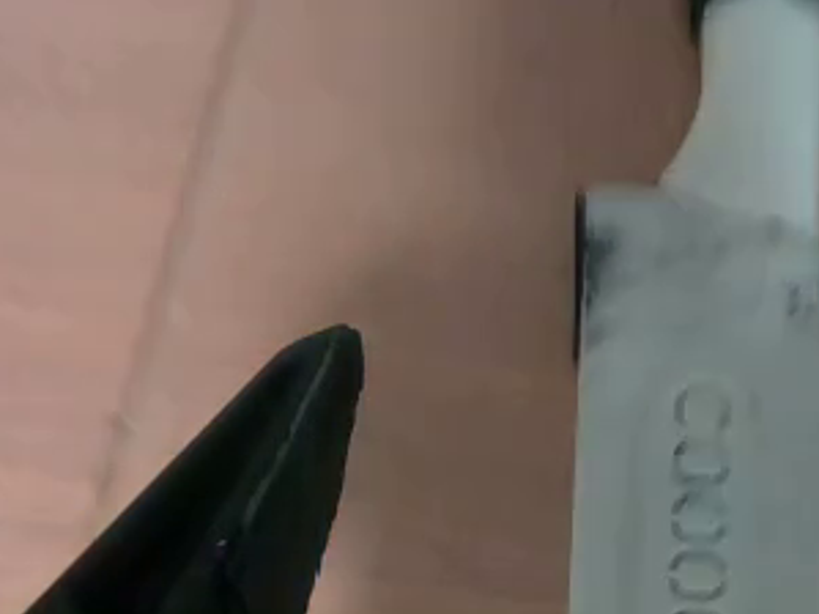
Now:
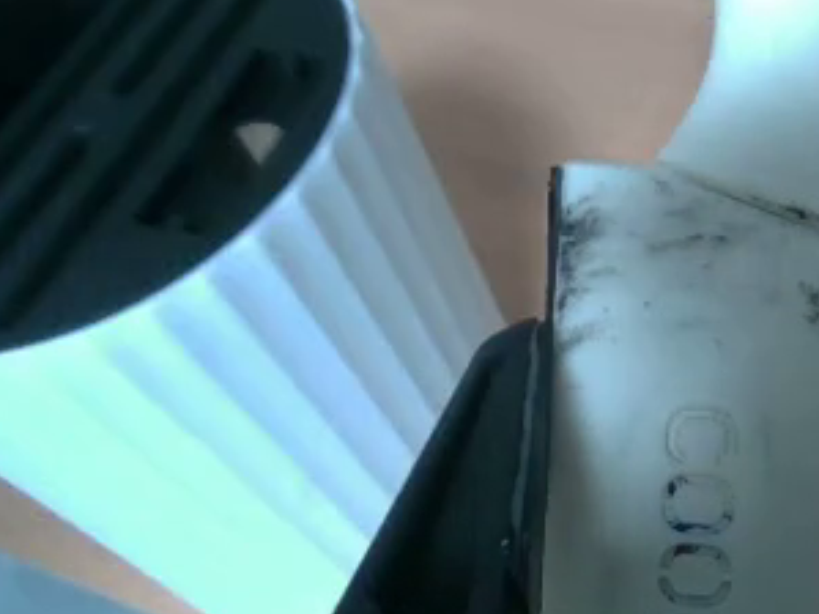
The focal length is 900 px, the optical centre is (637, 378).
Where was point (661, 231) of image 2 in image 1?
moved
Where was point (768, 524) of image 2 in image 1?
moved
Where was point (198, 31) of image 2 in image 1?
out of view
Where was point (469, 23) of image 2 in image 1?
out of view
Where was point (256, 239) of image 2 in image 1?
out of view
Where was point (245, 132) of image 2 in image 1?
out of view
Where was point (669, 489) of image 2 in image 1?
moved
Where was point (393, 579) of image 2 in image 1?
on the gripper
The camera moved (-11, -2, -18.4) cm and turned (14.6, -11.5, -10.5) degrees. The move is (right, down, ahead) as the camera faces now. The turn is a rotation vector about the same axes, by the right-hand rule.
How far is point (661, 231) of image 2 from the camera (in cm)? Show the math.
In image 1: it moved, so can't triangulate
Depth ≈ 12.5 cm
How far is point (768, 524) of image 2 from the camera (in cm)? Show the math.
In image 1: it moved, so can't triangulate
Depth ≈ 11.3 cm
